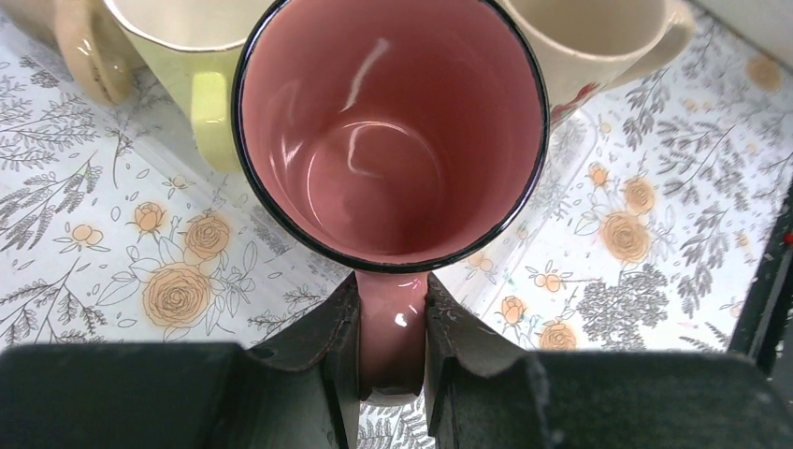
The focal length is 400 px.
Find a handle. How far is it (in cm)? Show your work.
Location: (210, 111)
Edge pixels: (204, 72), (219, 170)
Span in the image = √((219 − 204)² + (170 − 72)²) = 99 px
Real span ≈ 4.5 cm
Distance = focal length × real span ÷ span in the image = 400 × 4.5 ÷ 99 = 18.2 cm
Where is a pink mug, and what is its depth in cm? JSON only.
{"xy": [389, 103], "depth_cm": 16.0}
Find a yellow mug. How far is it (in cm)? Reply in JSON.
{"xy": [185, 33], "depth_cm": 21.3}
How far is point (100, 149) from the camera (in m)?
0.266
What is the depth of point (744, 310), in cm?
31.6
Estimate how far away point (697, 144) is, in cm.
35.9
